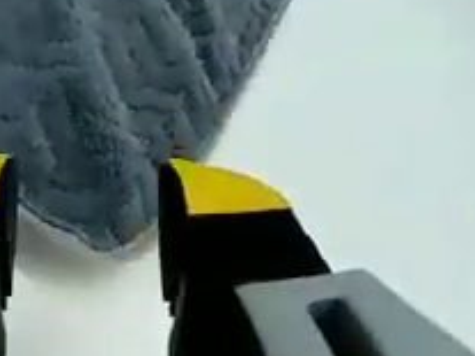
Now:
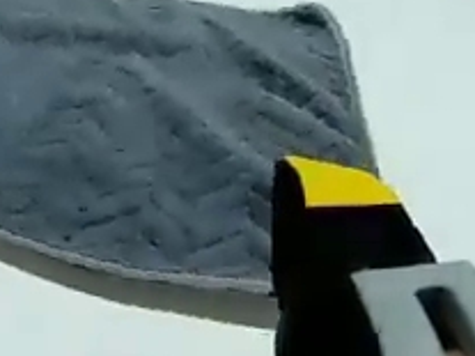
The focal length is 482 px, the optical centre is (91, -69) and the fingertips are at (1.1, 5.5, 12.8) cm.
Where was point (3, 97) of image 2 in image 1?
out of view
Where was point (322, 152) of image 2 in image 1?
[173, 92]
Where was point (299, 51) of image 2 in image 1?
out of view
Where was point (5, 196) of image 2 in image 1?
out of view
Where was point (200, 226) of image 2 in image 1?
out of view
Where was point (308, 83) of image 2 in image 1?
[216, 16]
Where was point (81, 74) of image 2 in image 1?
out of view
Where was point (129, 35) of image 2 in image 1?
out of view
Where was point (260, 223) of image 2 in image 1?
[44, 120]
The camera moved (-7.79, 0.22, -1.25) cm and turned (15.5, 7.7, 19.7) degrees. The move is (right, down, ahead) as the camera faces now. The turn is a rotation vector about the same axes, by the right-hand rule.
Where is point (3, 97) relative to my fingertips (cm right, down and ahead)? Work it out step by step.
Same point in image 1: out of view, so can't triangulate
Depth by eye ≈ 26.3 cm
Right of the camera ≈ -5.0 cm
Down from the camera ≈ 9.5 cm
Offset = (right, down, depth) − fingertips = (-5.0, 9.5, 26.3) − (1.1, 5.5, 12.8) = (-6.1, 4.0, 13.5) cm
Between the fingers? no
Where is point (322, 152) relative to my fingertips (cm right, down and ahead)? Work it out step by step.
Same point in image 1: (173, 92)
Lens distortion: too large to triangulate
Depth by eye ≈ 21.4 cm
Right of the camera ≈ 12.2 cm
Down from the camera ≈ 11.6 cm
Offset = (right, down, depth) − fingertips = (12.2, 11.6, 21.4) − (1.1, 5.5, 12.8) = (11.1, 6.1, 8.6) cm
Between the fingers? no
